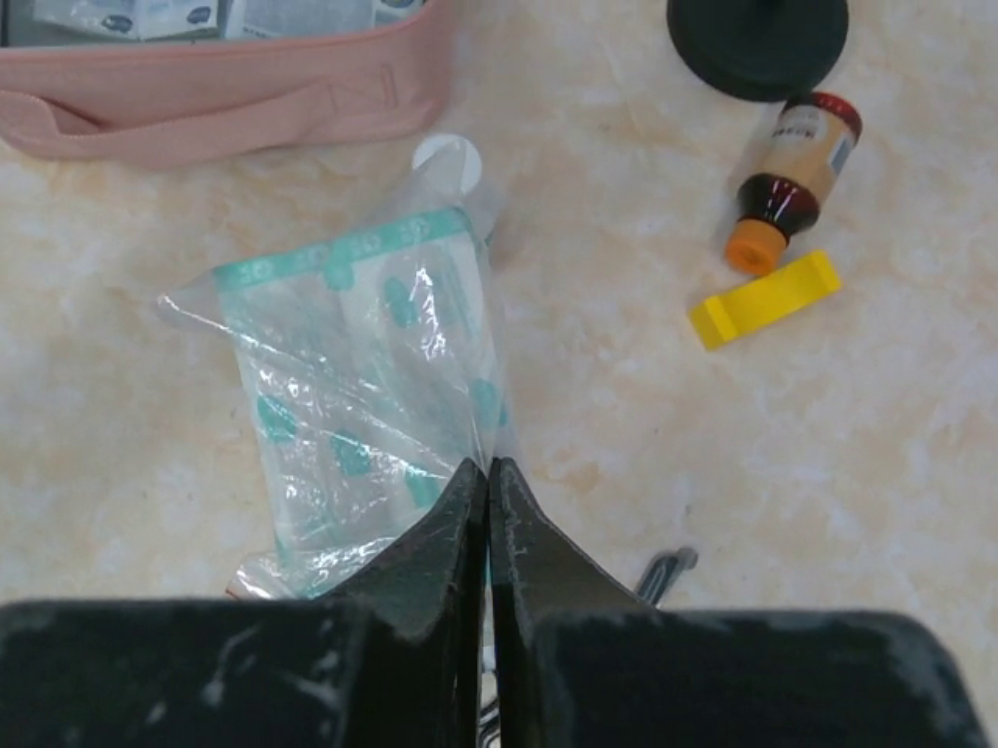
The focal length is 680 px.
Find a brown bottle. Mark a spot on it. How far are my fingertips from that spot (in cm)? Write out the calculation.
Where the fingertips would meet: pixel (489, 471), depth ~ 14.9 cm
Brown bottle: pixel (816, 133), depth ~ 35.4 cm
Forward = object depth - fingertip depth = 35.4 - 14.9 = 20.5 cm
Right of the fingertips ~ 16.7 cm
Down from the fingertips ~ -15.0 cm
Distance = sqrt(forward**2 + right**2 + down**2) = sqrt(20.5**2 + 16.7**2 + (-15.0)**2) = 30.4 cm
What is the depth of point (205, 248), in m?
0.360
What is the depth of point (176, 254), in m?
0.358
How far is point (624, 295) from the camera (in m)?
0.374
